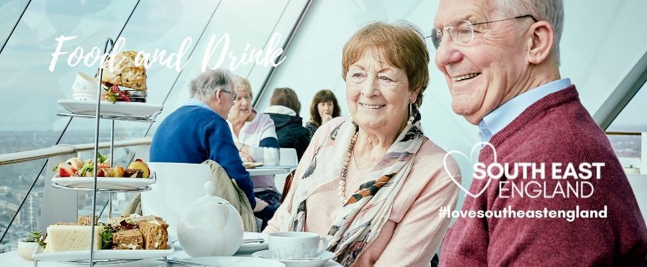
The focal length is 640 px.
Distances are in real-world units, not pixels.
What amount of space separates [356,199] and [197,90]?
7.21 ft

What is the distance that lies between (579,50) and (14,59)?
17.4 feet

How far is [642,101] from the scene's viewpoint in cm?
650

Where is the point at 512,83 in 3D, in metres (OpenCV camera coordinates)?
(0.34, -0.09, 1.15)

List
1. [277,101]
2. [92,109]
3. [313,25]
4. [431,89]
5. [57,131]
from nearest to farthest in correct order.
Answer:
[92,109]
[57,131]
[277,101]
[431,89]
[313,25]

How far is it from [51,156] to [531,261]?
104 inches

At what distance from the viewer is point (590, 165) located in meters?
0.96

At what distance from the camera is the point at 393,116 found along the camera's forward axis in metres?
2.07

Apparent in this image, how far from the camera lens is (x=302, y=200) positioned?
209 centimetres

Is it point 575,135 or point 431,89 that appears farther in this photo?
point 431,89

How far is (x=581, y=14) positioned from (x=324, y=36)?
12.4 feet

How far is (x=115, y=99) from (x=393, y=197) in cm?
87

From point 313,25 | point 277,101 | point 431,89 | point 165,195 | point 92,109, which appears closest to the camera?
point 92,109

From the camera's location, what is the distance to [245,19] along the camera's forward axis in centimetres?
858

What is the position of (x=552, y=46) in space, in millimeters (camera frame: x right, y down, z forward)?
(402, -153, 1126)

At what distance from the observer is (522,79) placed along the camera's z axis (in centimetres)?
114

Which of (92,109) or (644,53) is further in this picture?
(644,53)

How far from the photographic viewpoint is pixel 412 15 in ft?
27.1

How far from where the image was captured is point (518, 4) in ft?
3.73

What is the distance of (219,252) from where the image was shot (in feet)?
5.06

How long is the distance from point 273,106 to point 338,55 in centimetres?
320

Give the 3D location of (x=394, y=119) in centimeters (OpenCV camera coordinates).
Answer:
(23, -4, 208)

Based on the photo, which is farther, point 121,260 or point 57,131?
point 57,131
